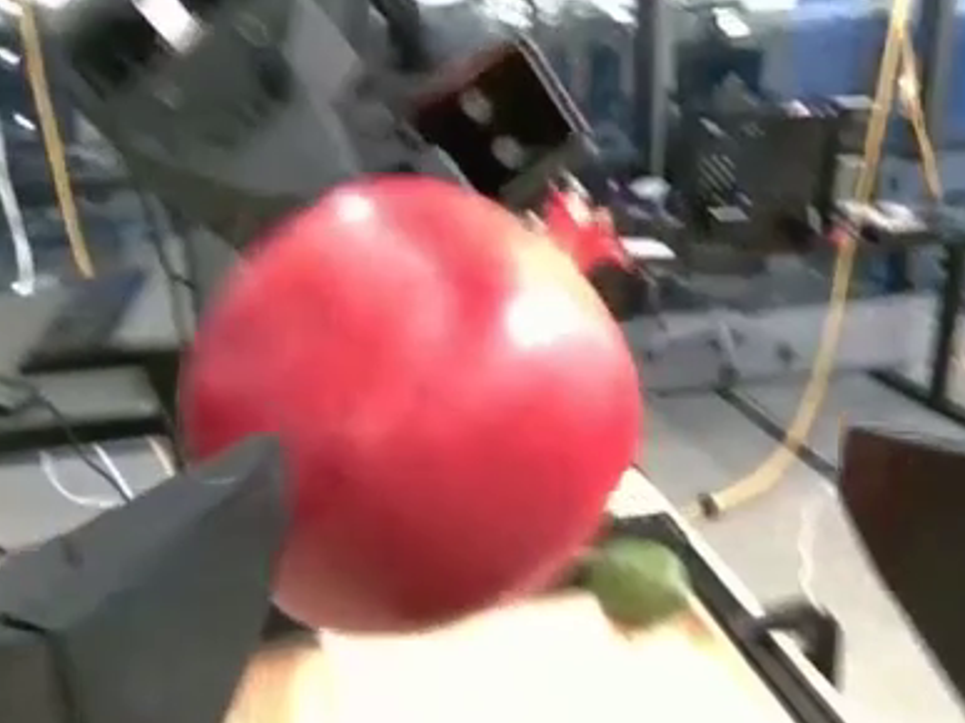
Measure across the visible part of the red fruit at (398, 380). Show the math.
Actual span: about 8.4 cm
Edge pixels: (304, 215), (520, 591)
Span in the image = sqrt((520 - 304)^2 + (591 - 215)^2) = 434 px
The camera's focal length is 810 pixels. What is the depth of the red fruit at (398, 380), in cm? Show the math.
Distance from the camera = focal length * actual span / span in the image = 810 * 8.4 / 434 = 15.7 cm
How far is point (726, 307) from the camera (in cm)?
389.9
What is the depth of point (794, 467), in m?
2.777
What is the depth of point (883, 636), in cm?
192.4
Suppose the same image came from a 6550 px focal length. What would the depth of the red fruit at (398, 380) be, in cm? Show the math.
Distance from the camera = focal length * actual span / span in the image = 6550 * 8.4 / 434 = 126.8 cm
